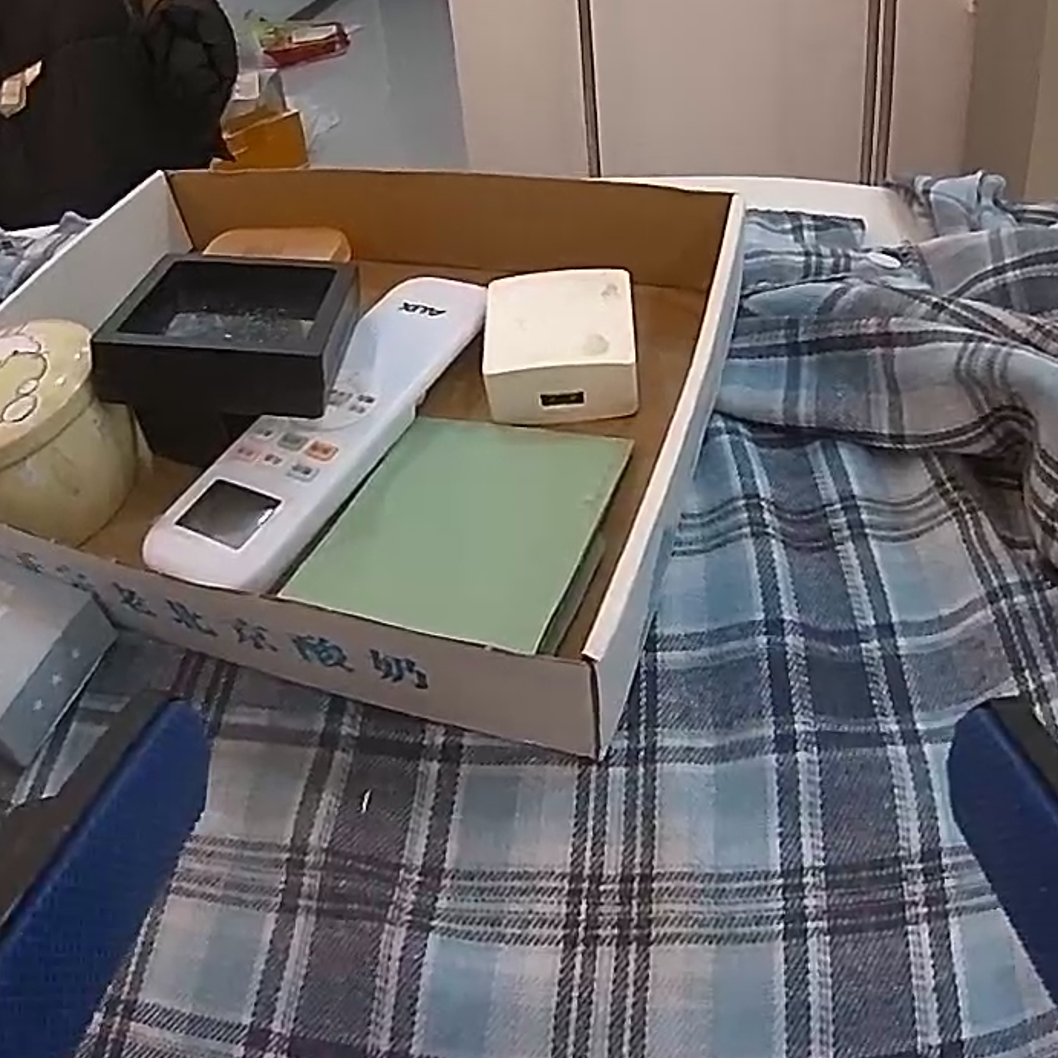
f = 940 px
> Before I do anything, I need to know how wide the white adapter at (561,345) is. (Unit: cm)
4.5 cm
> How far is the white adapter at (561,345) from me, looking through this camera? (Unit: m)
0.272 m
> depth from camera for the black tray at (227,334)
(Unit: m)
0.256 m
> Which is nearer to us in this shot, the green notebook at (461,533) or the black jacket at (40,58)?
the green notebook
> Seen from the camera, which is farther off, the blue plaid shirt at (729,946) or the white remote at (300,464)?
the white remote
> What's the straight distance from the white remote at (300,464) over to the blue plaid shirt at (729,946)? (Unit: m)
0.164 m
